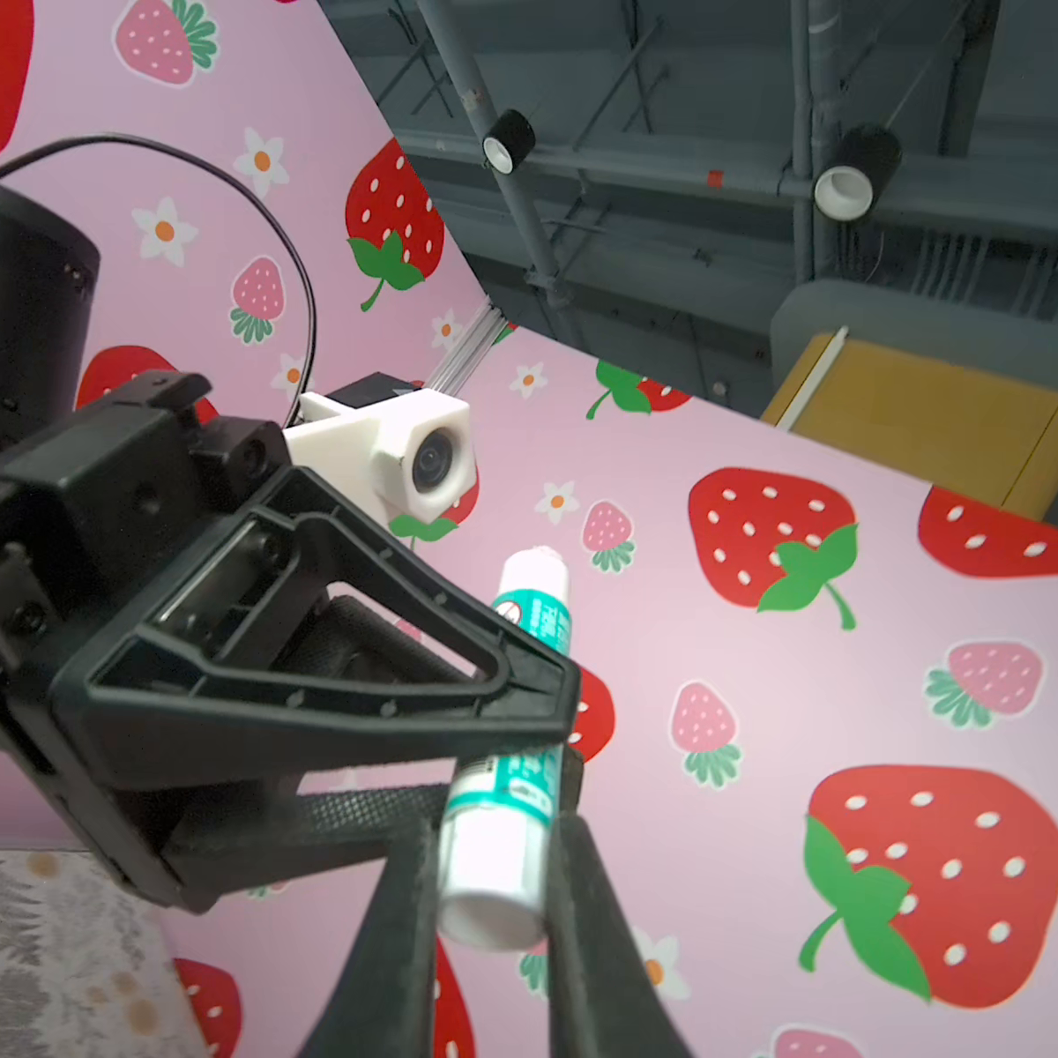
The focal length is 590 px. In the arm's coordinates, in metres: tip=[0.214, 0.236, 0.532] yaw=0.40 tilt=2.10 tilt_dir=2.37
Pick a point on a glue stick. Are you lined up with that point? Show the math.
Glue stick: pixel (501, 809)
Going straight down, the gripper lands at: (492, 857)
Gap right in the image: about -0.002 m
Gap up in the image: about -0.003 m
Image right, in the arm's axes = (cos(yaw), sin(yaw)) = (cos(0.40), sin(0.40)) = (0.921, 0.389)
Image up, in the arm's axes = (-sin(yaw), cos(yaw)) = (-0.389, 0.921)
Move = gap right * image right + gap up * image up = -0.002 * (0.921, 0.389) + (-0.003) * (-0.389, 0.921) = (-0.001, -0.004) m
Goal = tip + move = (0.214, 0.236) + (-0.001, -0.004) = (0.213, 0.232) m
Distance to move = sqrt((-0.001)^2 + (-0.004)^2) = 0.004 m
Lined up (within 0.02 m)? 0.004 < 0.02, so yes
